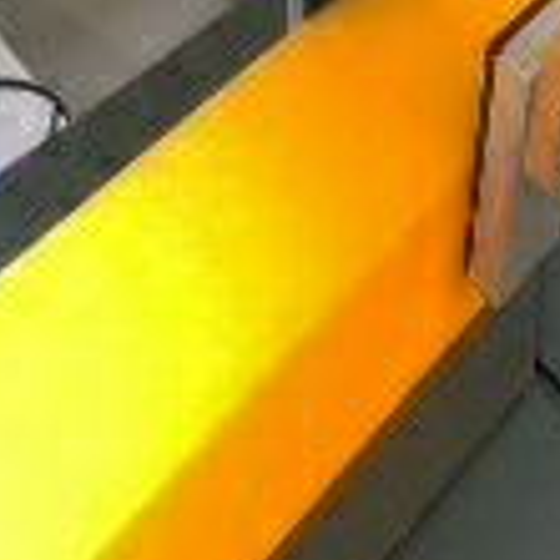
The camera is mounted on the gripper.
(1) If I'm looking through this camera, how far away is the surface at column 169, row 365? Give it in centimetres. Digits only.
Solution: 11.4
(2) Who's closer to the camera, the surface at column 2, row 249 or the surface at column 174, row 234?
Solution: surface at column 174, row 234
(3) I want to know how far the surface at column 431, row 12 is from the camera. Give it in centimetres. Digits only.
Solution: 14.7
